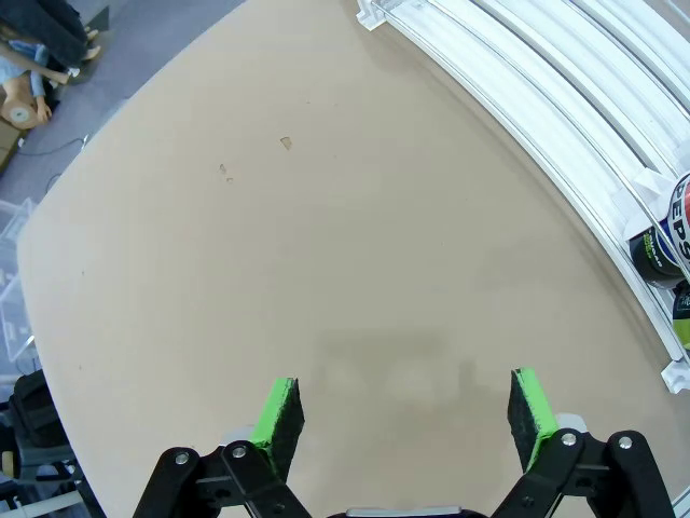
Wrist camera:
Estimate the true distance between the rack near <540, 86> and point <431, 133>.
8.9 cm.
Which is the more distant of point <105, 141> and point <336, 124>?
Point <105, 141>.
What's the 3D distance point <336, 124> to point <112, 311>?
25.8 cm.
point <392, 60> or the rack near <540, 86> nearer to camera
The rack near <540, 86>.
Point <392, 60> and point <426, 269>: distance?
16.5 cm.
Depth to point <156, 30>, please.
165.7 cm.
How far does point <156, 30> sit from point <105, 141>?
184.9 cm.
